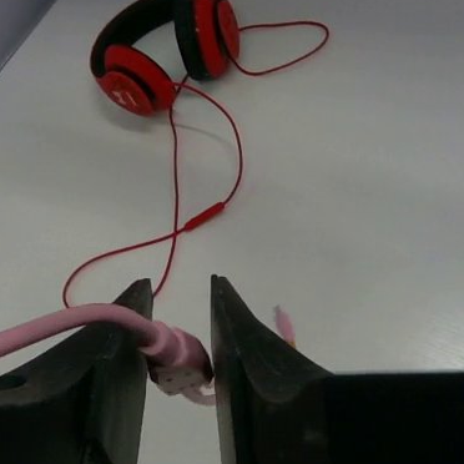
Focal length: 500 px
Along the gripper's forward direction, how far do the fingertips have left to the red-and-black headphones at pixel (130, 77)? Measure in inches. 13.5 in.
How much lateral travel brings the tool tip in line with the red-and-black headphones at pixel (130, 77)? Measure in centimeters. 6.0 cm left.
